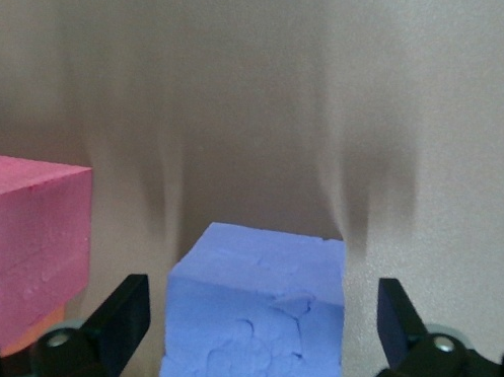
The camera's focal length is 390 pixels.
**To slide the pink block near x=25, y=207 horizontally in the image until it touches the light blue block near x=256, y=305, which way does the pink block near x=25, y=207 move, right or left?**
Right

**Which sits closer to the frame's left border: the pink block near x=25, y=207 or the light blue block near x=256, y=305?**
The pink block

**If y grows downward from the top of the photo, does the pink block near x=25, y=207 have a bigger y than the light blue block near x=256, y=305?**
No

